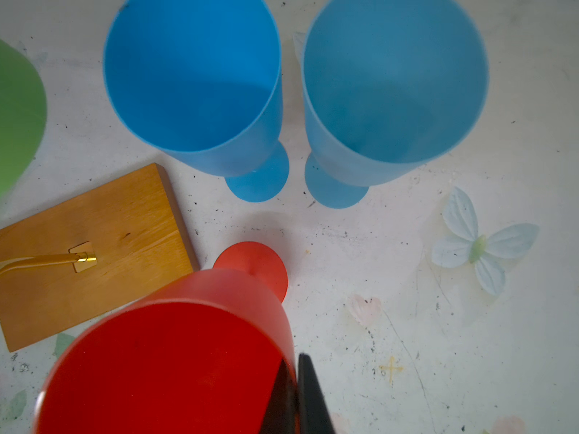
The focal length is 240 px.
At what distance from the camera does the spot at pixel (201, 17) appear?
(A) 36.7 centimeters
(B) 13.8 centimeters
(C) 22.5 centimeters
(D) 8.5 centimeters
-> (B)
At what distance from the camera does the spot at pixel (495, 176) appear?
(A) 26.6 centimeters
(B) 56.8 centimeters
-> (A)
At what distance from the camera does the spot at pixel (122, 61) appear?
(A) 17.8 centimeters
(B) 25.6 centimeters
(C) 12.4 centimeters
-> (C)
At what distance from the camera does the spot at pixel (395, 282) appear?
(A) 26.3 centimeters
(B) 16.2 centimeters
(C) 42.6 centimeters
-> (A)
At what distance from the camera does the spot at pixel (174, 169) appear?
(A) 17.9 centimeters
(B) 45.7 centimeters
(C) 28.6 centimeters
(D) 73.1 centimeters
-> (C)
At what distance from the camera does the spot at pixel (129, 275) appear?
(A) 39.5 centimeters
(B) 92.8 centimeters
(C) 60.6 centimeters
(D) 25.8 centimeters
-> (D)
